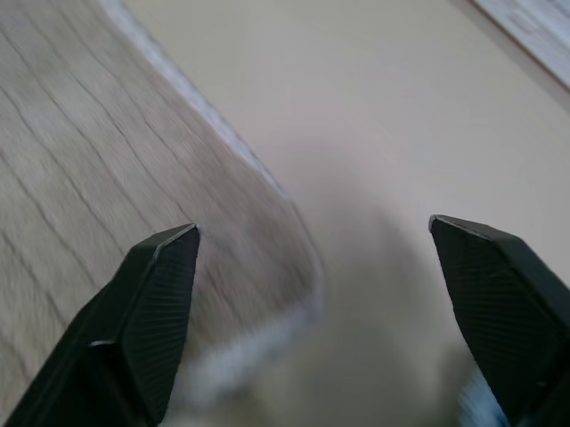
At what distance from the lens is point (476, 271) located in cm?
7.8

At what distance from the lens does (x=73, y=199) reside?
0.12 meters

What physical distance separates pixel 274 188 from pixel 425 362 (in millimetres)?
84

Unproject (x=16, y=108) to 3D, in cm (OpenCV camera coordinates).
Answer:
(-9.6, -3.8, 12.7)

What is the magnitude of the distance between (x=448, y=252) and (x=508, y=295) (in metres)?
0.03

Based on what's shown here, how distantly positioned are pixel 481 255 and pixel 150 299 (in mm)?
70

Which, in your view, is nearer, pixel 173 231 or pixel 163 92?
pixel 173 231

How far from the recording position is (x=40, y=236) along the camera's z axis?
0.352 feet

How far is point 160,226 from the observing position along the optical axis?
0.12m

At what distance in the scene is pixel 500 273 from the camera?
69 millimetres

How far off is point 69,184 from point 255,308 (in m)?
0.07

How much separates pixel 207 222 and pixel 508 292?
3.51 inches

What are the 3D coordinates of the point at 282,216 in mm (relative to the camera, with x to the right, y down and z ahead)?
(1, 1, 132)

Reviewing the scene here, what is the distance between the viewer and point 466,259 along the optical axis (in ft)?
0.27

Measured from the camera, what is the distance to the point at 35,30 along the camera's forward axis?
14.5cm

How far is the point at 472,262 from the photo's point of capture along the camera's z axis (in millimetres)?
80

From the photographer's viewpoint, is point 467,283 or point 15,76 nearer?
point 467,283

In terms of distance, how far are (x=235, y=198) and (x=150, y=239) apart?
0.05 meters

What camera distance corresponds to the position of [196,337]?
0.342 ft

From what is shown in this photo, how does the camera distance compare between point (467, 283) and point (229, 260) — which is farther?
point (229, 260)

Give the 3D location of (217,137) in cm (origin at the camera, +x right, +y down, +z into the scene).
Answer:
(-2.5, -3.1, 14.2)
